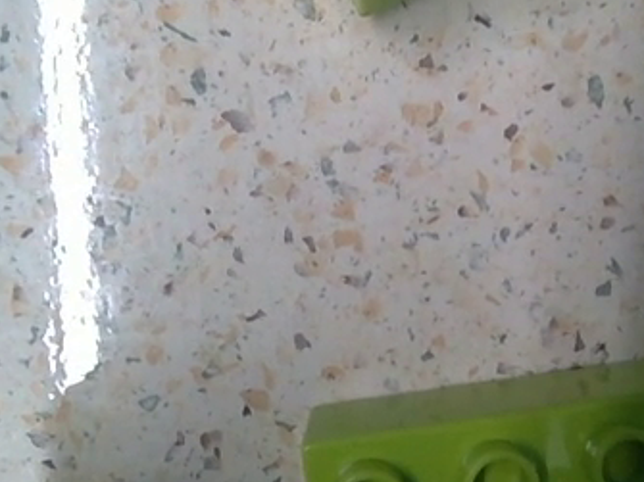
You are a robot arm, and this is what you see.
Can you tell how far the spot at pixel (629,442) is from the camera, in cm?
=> approx. 9.1 centimeters
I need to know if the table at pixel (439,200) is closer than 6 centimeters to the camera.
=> nope
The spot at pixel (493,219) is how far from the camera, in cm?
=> approx. 10.9 centimeters
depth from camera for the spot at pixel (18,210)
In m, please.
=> approx. 0.113 meters
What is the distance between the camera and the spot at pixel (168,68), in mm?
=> approx. 111 millimeters
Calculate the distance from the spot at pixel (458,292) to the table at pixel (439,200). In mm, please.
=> approx. 14 millimeters
